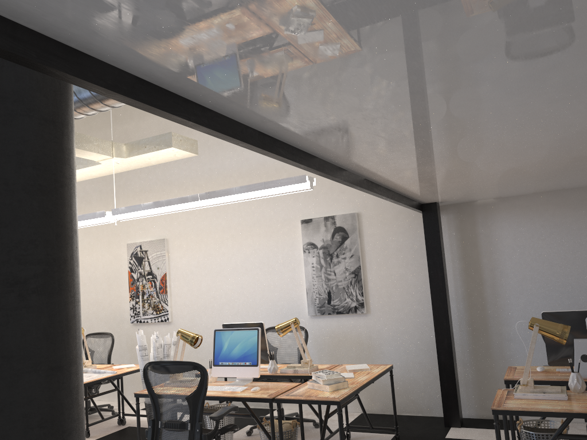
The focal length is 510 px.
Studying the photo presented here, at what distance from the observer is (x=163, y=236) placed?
24.1ft

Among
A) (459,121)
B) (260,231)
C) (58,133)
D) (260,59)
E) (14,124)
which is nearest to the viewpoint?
(260,59)

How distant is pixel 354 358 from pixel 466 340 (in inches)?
51.2

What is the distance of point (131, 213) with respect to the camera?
18.1 feet

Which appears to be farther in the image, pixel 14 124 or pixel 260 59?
pixel 14 124

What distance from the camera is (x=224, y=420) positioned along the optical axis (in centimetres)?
522

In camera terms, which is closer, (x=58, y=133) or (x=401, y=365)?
(x=58, y=133)

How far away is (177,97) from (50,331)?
3.60 ft

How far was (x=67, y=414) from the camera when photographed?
6.93 ft

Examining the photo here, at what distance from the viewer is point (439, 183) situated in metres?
4.13

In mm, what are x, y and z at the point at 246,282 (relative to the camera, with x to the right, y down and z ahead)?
(-623, 723, 6694)

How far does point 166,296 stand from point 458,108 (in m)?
5.79

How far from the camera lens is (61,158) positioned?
7.33 ft

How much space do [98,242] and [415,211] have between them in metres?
4.96

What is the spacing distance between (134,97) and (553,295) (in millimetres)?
4776

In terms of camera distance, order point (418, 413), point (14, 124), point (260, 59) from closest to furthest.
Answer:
point (260, 59) < point (14, 124) < point (418, 413)

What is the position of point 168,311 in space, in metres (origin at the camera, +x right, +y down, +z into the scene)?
(-1.77, 1.19, 7.18)

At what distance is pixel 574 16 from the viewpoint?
57.8 inches

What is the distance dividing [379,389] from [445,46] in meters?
4.90

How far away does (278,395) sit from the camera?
392 centimetres

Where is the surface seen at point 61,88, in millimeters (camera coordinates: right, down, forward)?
(-1042, -625, 2278)

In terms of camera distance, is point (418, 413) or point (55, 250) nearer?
point (55, 250)

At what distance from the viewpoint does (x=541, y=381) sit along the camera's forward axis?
3723 mm
